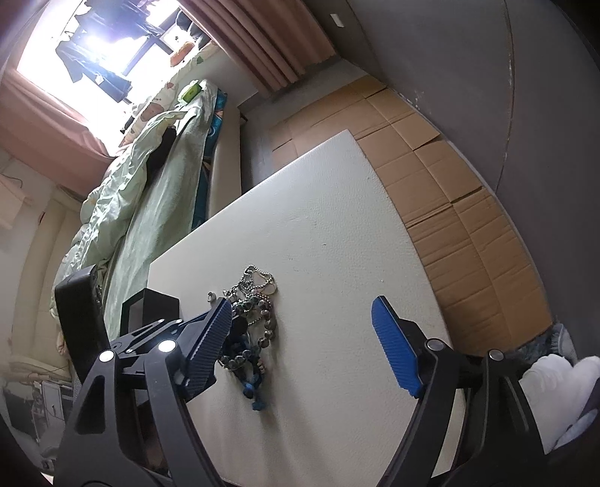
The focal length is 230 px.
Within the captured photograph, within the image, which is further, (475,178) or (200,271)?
(475,178)

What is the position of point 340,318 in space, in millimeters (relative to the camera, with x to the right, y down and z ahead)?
(30, 60, 170)

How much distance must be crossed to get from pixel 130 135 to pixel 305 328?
2.091 meters

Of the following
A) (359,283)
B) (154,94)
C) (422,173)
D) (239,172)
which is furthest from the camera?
(154,94)

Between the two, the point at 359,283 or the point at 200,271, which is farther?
the point at 200,271

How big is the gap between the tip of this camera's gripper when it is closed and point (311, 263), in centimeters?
7.9

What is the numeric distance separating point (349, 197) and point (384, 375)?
155 mm

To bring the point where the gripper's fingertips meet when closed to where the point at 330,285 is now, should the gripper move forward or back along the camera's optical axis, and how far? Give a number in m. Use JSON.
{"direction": "forward", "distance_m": 0.058}

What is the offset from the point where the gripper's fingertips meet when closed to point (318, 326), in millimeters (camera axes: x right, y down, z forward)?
(13, 33, 48)

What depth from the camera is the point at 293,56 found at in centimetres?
114.1

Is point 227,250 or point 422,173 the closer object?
point 227,250

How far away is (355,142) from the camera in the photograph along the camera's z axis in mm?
232

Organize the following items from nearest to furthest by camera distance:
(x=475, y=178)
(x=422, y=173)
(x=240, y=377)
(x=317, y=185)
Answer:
(x=240, y=377) → (x=317, y=185) → (x=475, y=178) → (x=422, y=173)

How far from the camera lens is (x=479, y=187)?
1.712ft

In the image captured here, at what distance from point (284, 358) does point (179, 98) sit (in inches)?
54.59

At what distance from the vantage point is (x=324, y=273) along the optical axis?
0.638 feet

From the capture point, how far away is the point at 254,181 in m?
1.103

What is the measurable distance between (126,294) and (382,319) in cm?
56.7

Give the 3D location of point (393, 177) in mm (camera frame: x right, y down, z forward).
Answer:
(307, -210, 699)

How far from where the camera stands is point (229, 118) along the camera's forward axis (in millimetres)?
1183

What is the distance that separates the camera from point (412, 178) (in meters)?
0.660

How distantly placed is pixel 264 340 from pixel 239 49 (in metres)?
1.571

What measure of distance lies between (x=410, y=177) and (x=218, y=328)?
2.402 ft

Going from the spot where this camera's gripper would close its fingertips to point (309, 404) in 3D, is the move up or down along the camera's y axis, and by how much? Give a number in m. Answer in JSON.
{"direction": "down", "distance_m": 0.094}

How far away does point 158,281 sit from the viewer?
362mm

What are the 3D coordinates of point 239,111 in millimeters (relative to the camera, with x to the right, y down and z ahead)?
(-434, -904, 1400)

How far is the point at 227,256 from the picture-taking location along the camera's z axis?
0.905 ft
